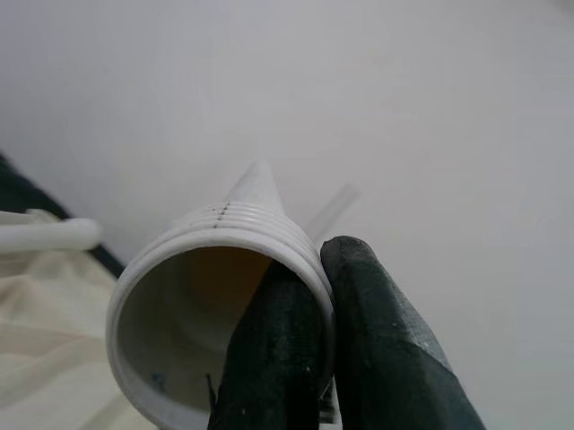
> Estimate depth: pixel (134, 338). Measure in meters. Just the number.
0.081
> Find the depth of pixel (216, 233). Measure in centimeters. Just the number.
6.9
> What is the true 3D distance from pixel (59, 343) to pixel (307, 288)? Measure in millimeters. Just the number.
438
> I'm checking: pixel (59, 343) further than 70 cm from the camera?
no
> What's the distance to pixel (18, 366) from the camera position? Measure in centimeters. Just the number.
33.1
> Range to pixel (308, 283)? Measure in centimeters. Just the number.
7.0
